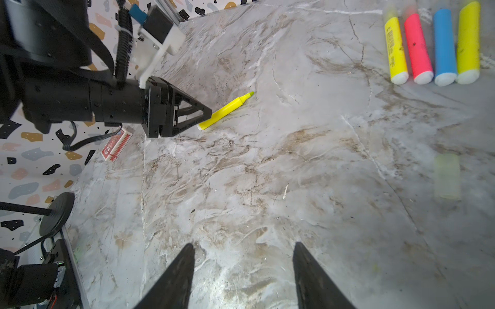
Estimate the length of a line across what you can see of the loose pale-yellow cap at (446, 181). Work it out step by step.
Actual span ≈ 4.1 cm
Edges: (446, 152), (447, 199)
Span in pixels = √((447 − 446)² + (199 − 152)²) = 47 px
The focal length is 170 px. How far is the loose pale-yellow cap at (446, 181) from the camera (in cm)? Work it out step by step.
Distance = focal length × actual span ÷ span in pixels = 170 × 4.1 ÷ 47 = 14.8 cm
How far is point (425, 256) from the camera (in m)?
0.145
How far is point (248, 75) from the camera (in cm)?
34.6
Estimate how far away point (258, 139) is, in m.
0.274
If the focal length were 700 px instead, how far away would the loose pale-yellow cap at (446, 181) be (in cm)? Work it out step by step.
Distance = focal length × actual span ÷ span in pixels = 700 × 4.1 ÷ 47 = 61.1 cm
